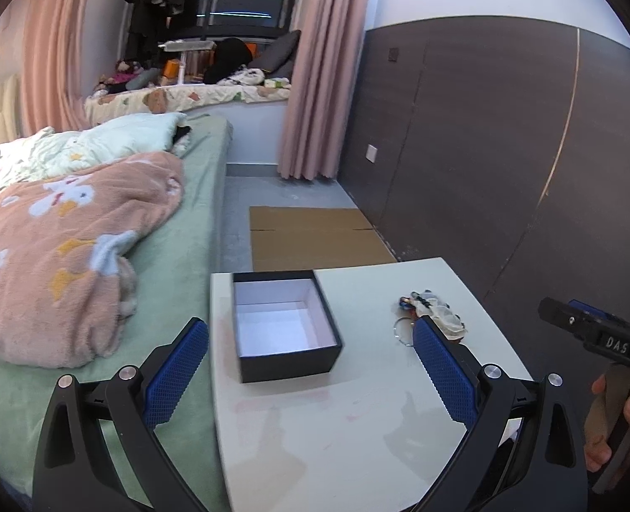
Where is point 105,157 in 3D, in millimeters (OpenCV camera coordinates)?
(-644, -296, 550)

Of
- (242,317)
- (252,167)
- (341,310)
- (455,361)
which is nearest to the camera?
(455,361)

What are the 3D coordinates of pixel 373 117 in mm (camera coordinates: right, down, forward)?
(355, -830, 1359)

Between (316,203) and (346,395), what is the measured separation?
4.673 ft

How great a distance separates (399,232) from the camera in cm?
122.8

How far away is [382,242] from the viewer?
1.36 m

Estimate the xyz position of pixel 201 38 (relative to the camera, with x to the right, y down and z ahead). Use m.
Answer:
(-1.091, -2.093, 1.621)

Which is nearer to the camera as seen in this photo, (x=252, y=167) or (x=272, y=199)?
(x=272, y=199)

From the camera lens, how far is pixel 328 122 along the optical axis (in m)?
1.58

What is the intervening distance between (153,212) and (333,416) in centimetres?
48.1

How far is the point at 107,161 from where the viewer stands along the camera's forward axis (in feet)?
1.80

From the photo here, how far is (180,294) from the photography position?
33.1cm

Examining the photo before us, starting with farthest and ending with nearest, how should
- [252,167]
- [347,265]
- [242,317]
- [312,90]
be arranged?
[252,167] → [312,90] → [347,265] → [242,317]

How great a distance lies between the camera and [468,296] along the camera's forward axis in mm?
418

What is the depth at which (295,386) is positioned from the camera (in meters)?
0.26

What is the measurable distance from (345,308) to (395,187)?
40.72 inches

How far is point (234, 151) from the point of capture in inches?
64.31

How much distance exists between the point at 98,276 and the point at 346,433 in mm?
353

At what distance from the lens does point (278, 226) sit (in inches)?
52.33

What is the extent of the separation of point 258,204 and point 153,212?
3.448 ft

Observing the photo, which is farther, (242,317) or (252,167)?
(252,167)

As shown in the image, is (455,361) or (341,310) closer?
(455,361)

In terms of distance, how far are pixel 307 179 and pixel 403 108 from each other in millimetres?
868
